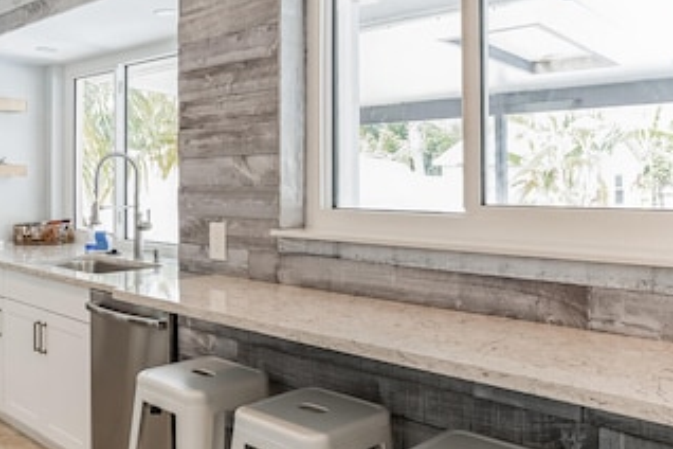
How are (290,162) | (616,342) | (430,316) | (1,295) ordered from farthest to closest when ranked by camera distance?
(1,295)
(290,162)
(430,316)
(616,342)

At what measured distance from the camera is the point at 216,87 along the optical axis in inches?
96.6

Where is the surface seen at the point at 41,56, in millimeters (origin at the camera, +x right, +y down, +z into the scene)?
(-1791, -1022, 4135)

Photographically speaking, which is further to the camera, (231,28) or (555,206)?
(231,28)

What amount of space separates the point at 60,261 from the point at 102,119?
119cm

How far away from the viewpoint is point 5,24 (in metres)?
3.52

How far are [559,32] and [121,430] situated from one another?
2.09m

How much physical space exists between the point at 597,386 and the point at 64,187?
13.3 ft

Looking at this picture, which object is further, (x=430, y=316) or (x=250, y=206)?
(x=250, y=206)

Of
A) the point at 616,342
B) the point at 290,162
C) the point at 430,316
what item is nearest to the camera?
the point at 616,342

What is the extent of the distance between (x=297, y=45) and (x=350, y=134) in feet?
1.11

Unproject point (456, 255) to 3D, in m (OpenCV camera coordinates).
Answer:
(0.31, 0.08, 1.81)

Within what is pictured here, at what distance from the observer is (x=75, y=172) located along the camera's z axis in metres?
4.45

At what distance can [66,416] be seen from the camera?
2.99m

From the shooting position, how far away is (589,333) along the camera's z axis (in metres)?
1.55

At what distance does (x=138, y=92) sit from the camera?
3965mm

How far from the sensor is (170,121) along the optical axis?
373cm

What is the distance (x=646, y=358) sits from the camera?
1.33 m

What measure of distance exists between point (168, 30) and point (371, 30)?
5.39ft

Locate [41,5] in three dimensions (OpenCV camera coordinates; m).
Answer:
(-1.41, -1.05, 3.25)

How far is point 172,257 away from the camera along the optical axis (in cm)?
364

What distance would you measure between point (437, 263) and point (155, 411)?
50.6 inches

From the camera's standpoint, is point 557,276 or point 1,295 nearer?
point 557,276
